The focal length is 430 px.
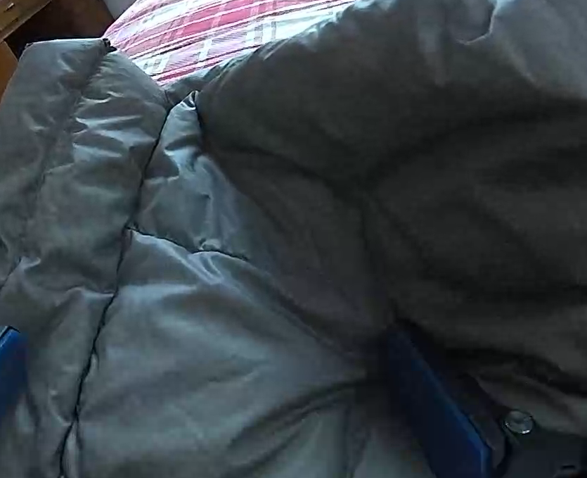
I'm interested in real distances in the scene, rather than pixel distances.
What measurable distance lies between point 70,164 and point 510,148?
112 mm

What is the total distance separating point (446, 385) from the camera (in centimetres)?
8.4

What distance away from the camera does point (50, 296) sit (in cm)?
9.5

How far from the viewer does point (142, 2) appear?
0.59 meters

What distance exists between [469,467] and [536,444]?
0.53 inches

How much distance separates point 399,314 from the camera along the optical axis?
0.11m

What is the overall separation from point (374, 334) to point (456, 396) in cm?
2.9

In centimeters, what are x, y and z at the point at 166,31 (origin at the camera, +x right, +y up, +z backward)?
(-12.9, 22.1, -40.9)

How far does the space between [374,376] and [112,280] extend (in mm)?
71

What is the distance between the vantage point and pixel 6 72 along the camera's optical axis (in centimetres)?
124.3

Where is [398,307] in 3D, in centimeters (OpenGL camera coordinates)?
(2.7, -1.7, -10.8)

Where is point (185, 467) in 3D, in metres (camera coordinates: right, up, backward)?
(-0.019, -0.047, -0.077)

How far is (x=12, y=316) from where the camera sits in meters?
0.09

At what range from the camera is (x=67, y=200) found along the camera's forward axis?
0.340 feet

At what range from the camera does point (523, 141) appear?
0.272 feet

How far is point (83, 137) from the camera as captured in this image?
0.367 feet

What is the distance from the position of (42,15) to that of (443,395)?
7.005ft

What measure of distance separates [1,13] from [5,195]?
5.634ft
